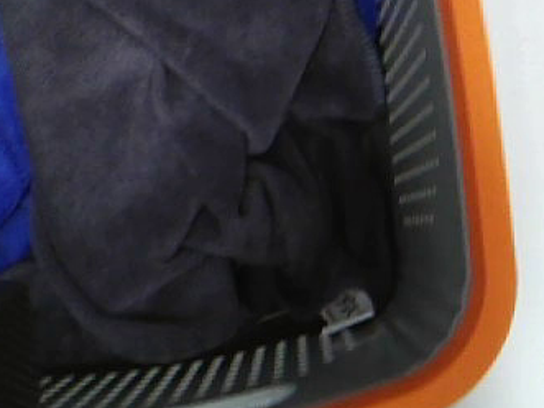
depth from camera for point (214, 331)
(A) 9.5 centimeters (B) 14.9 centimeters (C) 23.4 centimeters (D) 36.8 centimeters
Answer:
(D)
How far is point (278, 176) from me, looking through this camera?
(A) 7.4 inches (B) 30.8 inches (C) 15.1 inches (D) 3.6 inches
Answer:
(C)
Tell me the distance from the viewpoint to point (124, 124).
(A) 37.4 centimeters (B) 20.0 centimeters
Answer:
(A)
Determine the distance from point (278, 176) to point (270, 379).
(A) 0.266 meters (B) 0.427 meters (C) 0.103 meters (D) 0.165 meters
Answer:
(C)
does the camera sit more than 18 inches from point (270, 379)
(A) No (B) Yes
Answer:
(A)
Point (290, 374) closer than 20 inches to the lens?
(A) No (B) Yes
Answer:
(B)
